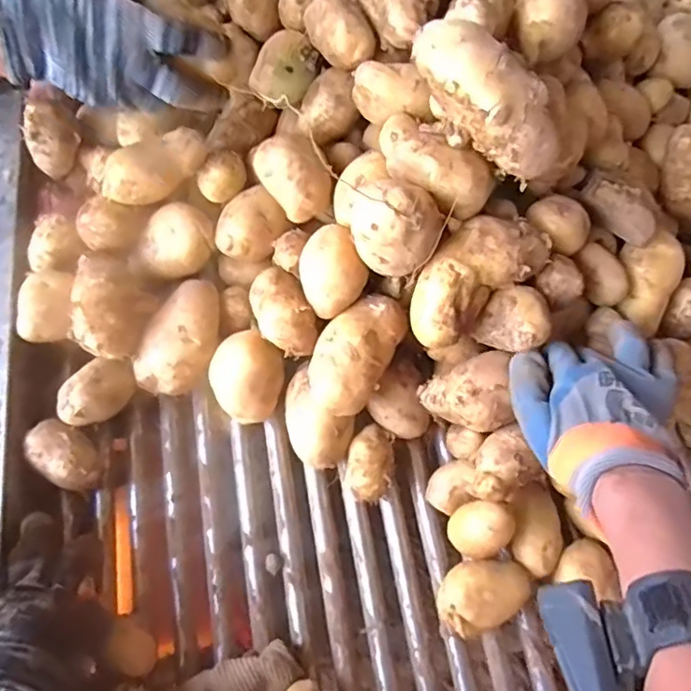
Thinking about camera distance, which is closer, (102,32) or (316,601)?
(102,32)

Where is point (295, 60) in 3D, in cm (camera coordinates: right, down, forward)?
(-4.6, -26.1, 51.0)

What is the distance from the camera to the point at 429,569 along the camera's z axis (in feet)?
1.57

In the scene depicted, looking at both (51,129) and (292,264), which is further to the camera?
(51,129)

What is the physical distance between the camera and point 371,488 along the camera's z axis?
18.32 inches

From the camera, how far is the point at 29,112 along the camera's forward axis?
0.54 m

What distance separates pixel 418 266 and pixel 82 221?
295mm

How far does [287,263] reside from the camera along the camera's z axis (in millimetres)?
486

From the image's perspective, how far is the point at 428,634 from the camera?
1.508 ft

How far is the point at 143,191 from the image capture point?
48.9 cm

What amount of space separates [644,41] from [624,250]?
0.766 feet

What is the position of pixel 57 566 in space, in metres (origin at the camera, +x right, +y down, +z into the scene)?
(-0.215, 0.164, 0.416)

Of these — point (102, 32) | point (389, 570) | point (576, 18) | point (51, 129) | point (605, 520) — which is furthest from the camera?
point (51, 129)

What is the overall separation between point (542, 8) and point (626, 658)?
1.429 feet

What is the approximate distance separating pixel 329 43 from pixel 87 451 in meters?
0.40

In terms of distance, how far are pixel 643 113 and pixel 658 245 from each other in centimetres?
16.2

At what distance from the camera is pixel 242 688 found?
41.1cm

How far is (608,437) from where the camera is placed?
1.180 ft

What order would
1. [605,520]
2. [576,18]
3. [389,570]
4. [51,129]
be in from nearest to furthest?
[605,520] < [576,18] < [389,570] < [51,129]

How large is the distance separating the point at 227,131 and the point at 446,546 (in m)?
0.43

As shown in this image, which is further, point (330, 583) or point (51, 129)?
point (51, 129)

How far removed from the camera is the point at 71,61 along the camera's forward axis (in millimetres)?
389

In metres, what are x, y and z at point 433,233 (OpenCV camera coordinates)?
(0.065, -0.083, 0.412)
